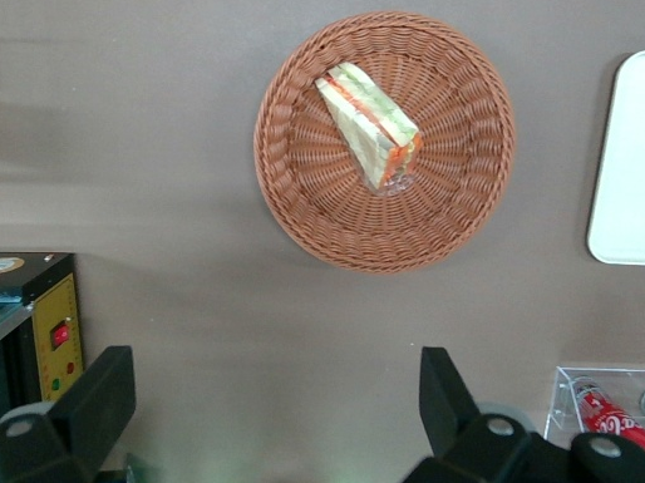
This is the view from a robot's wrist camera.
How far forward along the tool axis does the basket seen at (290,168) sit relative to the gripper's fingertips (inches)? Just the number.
17.1

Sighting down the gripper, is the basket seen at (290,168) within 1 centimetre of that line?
no

